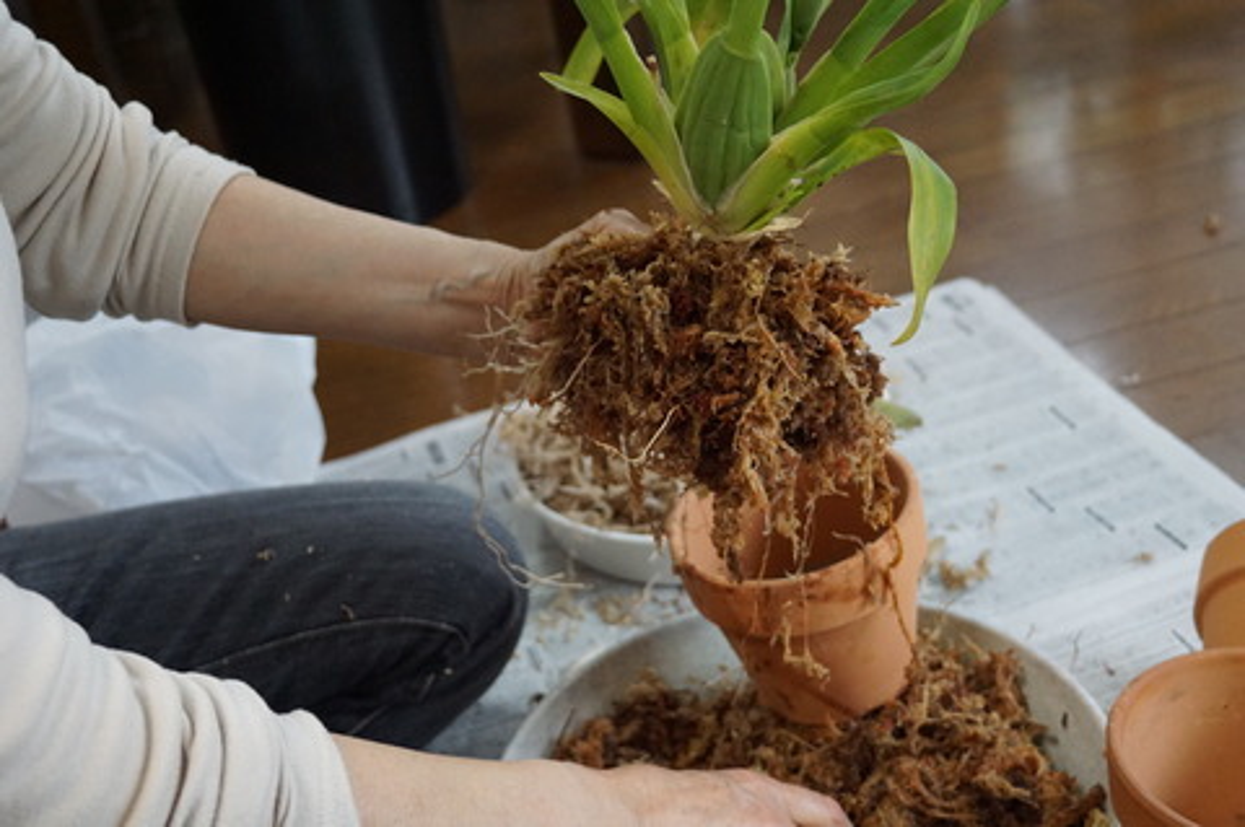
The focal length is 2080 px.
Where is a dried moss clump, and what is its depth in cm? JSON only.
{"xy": [714, 366], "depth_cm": 89.3}
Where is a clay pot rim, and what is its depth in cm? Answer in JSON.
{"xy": [800, 579], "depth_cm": 94.5}
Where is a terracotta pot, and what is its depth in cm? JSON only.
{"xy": [813, 607], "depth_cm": 95.6}
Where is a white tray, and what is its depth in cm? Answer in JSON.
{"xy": [717, 662], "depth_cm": 112.2}
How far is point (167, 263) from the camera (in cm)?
106.2
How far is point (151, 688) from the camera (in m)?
0.81
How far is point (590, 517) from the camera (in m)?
1.31
